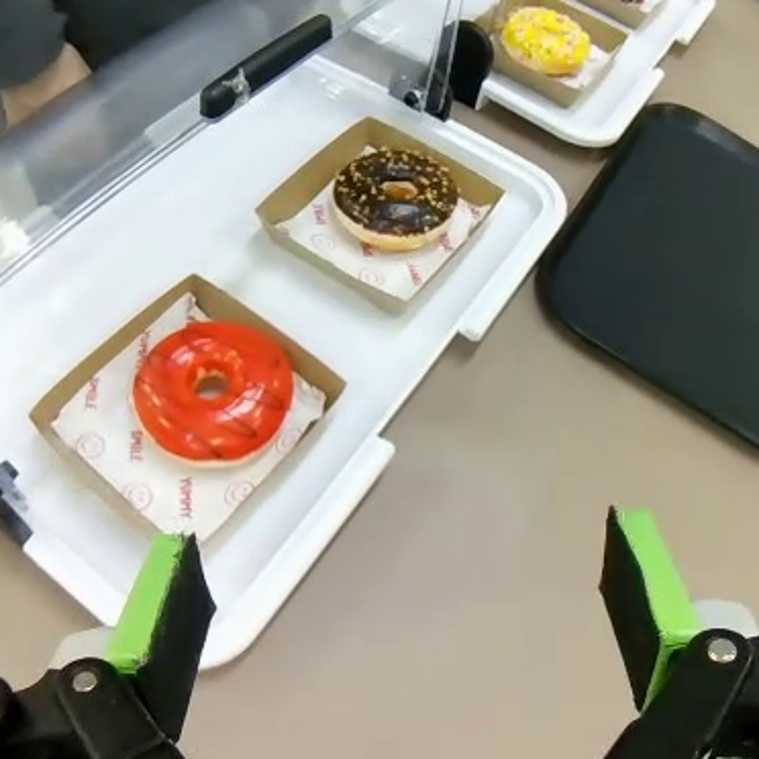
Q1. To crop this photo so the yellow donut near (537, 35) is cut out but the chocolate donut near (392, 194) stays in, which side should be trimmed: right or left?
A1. right

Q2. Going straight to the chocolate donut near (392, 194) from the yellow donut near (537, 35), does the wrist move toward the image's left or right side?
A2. left

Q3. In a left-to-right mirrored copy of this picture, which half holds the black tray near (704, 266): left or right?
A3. left

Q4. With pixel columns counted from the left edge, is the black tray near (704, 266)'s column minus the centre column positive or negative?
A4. positive

